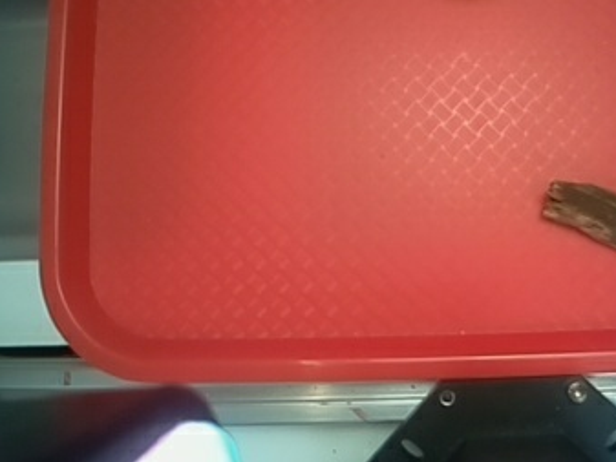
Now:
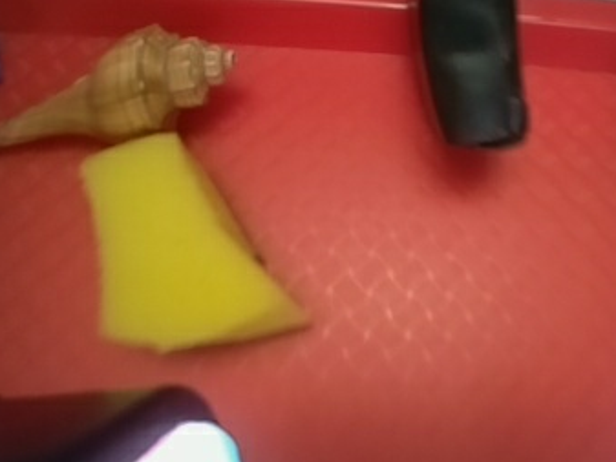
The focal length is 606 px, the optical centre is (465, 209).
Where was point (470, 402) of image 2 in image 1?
out of view
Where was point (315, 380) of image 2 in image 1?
[538, 4]
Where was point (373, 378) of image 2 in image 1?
[570, 2]
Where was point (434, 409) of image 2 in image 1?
[605, 17]
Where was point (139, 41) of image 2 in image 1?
out of view
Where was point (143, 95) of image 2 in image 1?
out of view
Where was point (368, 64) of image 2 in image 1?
out of view
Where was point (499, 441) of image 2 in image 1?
out of view
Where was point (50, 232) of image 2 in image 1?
out of view
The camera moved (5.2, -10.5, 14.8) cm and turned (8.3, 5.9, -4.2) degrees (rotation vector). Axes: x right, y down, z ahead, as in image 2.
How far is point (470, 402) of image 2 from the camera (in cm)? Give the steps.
Same point in image 1: out of view, so can't triangulate
Depth ≈ 17.3 cm
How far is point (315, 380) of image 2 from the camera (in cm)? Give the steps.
Same point in image 1: (538, 4)
Lens distortion: small
With the camera's turn undone = (538, 4) rotated by (-8.3, -5.9, 4.2) degrees = (485, 102)
Shift in y = 102 - 380 = -278 px
Pixels from centre = 102 - 209 = -107 px
Depth = (focal length * move down - pixels from centre * move ahead) / shift = (606 * (-10.5) - (-107) * 14.8) / (-278) = (-6363 - (-1583.6)) / (-278) = -4779.4 / (-278) = 17.2 cm
